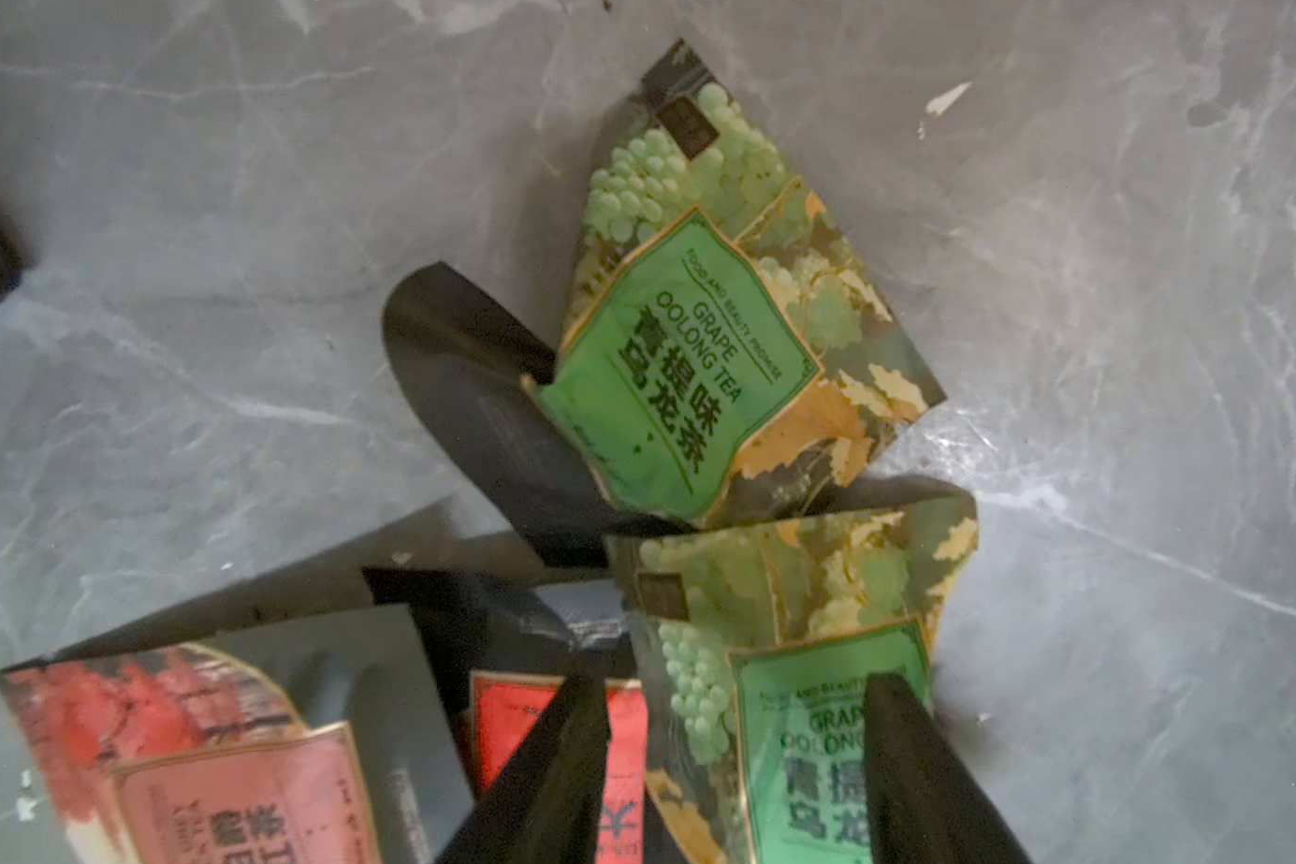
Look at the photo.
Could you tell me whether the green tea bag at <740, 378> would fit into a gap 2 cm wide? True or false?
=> False.
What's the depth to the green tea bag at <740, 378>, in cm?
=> 10.7
